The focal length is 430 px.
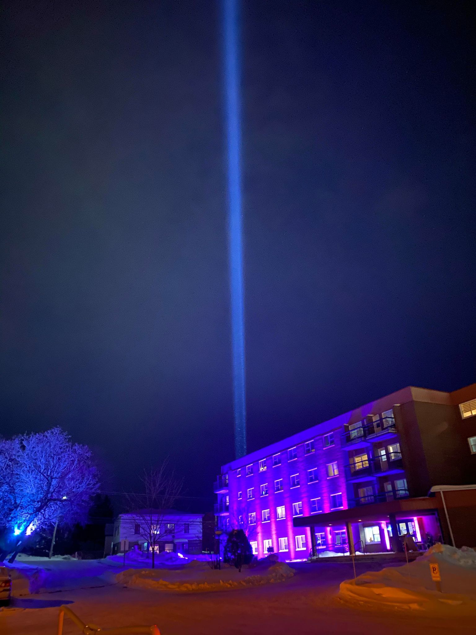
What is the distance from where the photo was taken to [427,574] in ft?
44.2

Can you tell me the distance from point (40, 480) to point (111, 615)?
1056 inches

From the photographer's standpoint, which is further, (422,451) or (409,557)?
(422,451)

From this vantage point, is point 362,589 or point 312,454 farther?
point 312,454

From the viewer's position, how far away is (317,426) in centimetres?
4634

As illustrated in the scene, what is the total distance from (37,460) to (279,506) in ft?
87.2

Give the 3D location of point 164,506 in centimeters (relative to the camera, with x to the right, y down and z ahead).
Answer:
(-722, 1844, 4238)

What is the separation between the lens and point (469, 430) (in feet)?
115

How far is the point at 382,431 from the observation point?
3662cm

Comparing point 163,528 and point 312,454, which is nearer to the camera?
point 312,454

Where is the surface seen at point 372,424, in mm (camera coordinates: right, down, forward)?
(12109, 9551, 38938)

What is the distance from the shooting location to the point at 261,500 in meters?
52.6

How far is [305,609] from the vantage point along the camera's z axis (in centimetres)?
1336

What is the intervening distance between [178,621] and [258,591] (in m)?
9.07

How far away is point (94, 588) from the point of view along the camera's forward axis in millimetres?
25391

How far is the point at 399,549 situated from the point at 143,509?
139 feet

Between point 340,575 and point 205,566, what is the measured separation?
545 inches

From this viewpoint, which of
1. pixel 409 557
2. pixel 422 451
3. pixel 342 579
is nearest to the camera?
pixel 342 579

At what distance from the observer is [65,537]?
197 feet

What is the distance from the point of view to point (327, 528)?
139 ft

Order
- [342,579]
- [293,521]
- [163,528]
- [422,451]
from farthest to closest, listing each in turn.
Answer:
1. [163,528]
2. [293,521]
3. [422,451]
4. [342,579]

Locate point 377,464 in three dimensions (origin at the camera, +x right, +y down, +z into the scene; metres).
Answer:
(12.05, 12.67, 37.47)

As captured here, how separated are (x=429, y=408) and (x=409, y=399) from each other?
5.98ft
